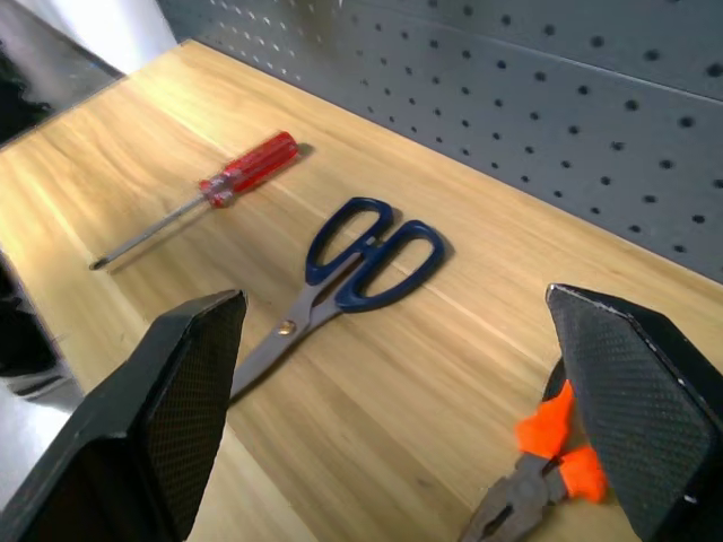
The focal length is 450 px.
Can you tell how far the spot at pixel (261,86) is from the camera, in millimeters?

452 mm.

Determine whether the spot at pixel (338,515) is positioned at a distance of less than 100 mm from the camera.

No.

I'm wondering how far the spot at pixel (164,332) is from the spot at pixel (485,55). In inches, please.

10.0 in.

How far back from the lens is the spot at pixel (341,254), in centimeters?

29.1 cm.

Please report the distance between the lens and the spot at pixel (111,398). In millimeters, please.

62 mm.

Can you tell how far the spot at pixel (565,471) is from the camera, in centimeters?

19.3 cm.

